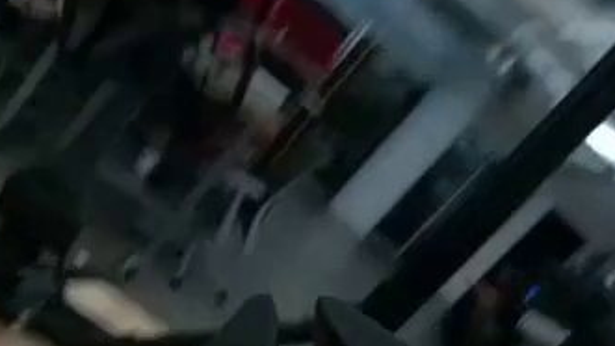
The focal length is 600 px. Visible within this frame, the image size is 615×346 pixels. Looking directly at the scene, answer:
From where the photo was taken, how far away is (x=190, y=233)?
322.0 centimetres

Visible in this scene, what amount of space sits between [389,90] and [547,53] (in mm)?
1022

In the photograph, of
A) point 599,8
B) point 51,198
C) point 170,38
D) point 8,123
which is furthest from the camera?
point 599,8

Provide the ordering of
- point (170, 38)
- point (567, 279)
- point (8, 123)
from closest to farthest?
point (170, 38) < point (8, 123) < point (567, 279)

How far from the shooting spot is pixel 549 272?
4.46m

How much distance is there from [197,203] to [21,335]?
2.64m

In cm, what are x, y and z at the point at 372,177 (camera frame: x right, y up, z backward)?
(46.9, -4.2, -455.4)

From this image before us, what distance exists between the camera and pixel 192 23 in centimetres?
42.4

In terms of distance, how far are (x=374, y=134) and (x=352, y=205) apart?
1.827 ft

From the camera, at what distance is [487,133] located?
14.639ft

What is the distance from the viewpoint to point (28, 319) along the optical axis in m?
0.62

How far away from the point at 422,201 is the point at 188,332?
3.99 meters

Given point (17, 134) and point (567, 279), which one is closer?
point (17, 134)

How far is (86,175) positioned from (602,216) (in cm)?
452.4

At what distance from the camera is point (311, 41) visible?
4060 millimetres

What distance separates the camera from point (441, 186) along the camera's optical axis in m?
4.50

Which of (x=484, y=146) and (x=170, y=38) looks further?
(x=484, y=146)

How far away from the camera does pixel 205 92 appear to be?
1.412 ft

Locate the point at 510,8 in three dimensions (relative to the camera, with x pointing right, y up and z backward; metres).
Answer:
(1.306, 1.063, -4.167)

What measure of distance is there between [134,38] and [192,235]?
290.0 centimetres

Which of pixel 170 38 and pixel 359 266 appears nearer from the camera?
pixel 170 38

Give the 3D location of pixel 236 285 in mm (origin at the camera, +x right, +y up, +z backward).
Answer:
(-398, -628, -3301)

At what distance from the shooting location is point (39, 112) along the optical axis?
3.23 metres
